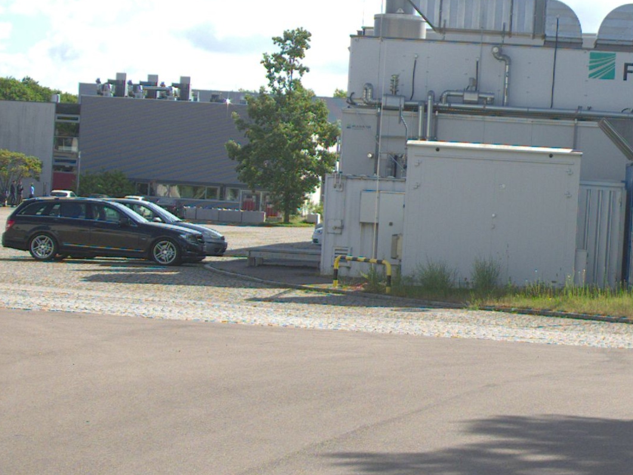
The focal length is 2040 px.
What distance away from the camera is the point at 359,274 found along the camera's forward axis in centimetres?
3999

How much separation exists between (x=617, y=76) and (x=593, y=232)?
17.3 ft

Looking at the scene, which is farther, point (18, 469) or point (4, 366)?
point (4, 366)

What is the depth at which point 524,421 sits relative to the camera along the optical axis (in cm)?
1371

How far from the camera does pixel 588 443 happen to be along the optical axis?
501 inches

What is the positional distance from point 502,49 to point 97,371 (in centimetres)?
2824

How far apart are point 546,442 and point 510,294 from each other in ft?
70.1

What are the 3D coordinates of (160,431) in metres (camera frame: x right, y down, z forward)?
(-0.93, 1.15, 12.28)

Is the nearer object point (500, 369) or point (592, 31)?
point (500, 369)

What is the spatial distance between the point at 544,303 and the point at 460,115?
10360 millimetres

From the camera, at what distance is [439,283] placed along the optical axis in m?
35.3

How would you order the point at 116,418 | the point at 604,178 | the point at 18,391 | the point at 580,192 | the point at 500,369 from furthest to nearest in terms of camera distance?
the point at 604,178, the point at 580,192, the point at 500,369, the point at 18,391, the point at 116,418

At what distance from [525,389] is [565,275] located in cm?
2053

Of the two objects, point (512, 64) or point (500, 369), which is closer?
point (500, 369)

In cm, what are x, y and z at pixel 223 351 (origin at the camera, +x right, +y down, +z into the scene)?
(-85, 104, 1876)

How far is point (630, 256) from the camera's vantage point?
128 feet

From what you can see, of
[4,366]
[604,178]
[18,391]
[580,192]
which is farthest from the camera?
[604,178]

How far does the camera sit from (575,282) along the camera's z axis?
36161 millimetres

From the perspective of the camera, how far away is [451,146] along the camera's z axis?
3635cm

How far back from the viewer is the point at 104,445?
1159 centimetres

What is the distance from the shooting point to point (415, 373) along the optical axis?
17.0 metres

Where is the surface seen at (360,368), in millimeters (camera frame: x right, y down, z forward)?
(365, 1093, 17157)

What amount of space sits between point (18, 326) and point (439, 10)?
78.7ft
